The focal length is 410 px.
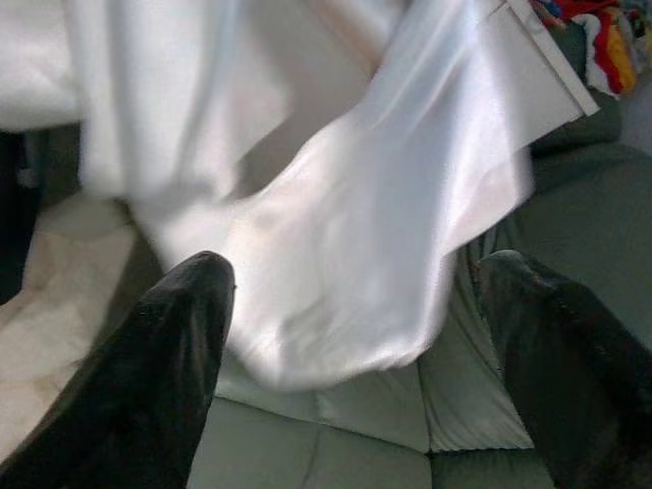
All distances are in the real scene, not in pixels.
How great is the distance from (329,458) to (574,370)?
0.580 m

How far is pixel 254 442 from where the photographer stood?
1.631 feet

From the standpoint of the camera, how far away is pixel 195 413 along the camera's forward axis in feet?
0.255

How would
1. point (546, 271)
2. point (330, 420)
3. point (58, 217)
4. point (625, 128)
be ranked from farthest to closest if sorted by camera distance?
point (625, 128) → point (58, 217) → point (330, 420) → point (546, 271)

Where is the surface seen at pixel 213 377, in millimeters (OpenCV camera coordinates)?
(-25, 31, 91)

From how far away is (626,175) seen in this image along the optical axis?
2.688ft

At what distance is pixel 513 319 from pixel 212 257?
67 mm

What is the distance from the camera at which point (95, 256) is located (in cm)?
87.7

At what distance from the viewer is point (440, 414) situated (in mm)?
753

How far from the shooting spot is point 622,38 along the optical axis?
92.9 cm

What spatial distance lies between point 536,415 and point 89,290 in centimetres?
94.0

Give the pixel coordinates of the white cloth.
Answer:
(335, 224)

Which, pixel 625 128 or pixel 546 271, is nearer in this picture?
pixel 546 271

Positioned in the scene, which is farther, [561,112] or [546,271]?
[561,112]

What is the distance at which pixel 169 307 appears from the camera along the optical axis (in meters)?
0.071

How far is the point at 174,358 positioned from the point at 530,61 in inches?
35.74

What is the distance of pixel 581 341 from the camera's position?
6.5 cm

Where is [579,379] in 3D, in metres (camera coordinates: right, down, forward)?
(0.040, 0.022, 0.065)
